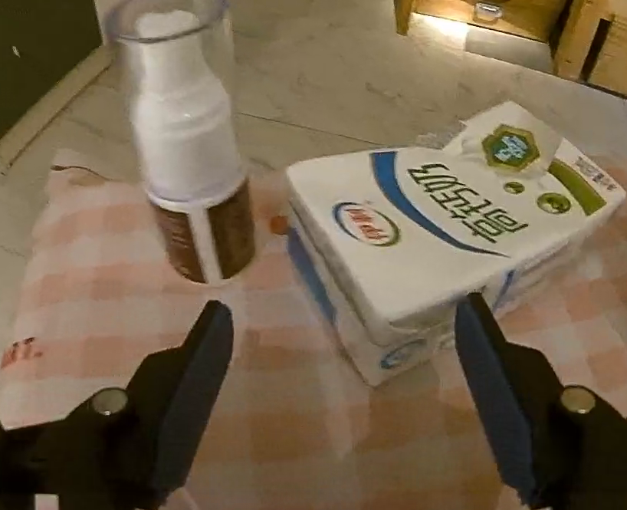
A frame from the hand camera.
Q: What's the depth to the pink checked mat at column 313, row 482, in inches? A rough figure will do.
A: 5in.
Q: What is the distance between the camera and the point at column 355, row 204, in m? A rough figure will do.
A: 0.14m.
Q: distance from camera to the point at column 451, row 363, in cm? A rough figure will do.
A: 15cm.
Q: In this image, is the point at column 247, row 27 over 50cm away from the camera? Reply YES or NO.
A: YES.
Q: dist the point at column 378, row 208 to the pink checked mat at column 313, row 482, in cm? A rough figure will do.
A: 8cm.
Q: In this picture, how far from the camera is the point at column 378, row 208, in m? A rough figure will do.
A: 0.14m.
